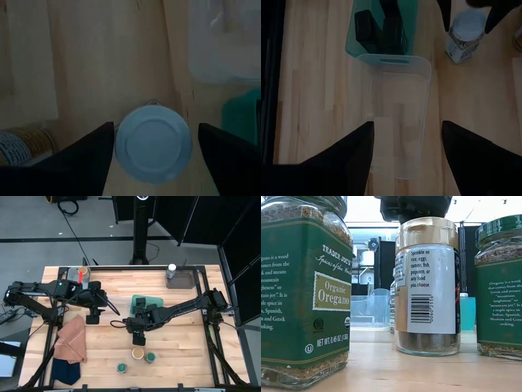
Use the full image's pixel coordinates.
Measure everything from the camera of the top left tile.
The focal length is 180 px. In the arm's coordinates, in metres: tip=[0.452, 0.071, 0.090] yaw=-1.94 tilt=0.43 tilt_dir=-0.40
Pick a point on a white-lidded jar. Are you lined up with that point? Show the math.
White-lidded jar: at (153, 144)
Spot straight below the gripper: (159, 129)
Offset right in the picture ≈ -0.005 m
Offset up in the picture ≈ -0.006 m
Picture right, in the arm's axes = (cos(yaw), sin(yaw)) = (cos(-1.94), sin(-1.94)) = (-0.361, -0.933)
Picture up, in the arm's axes = (-sin(yaw), cos(yaw)) = (0.933, -0.361)
Move = offset right × picture right + offset up × picture up = -0.005 × (-0.361, -0.933) + (-0.006) × (0.933, -0.361) = (-0.004, 0.007) m
Target = tip + move = (0.452, 0.071) + (-0.004, 0.007) = (0.448, 0.078) m
Length of the move = √((-0.004)² + 0.007²) = 0.008 m
Lined up (within 0.02 m)? 0.008 < 0.02, so yes
